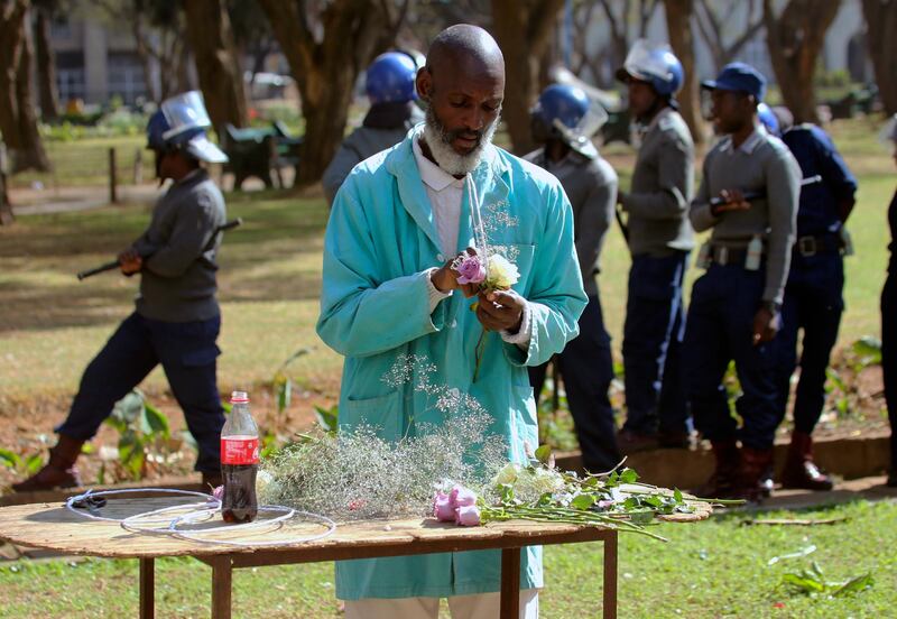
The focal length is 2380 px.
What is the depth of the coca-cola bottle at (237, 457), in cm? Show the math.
Edges: (239, 391), (239, 523)
Physical size ≈ 31.8 cm
Apparent size = 523 − 391 = 132 px
Depth = focal length × physical size ÷ apparent size = 2380 × 31.8 ÷ 132 = 573.4 cm
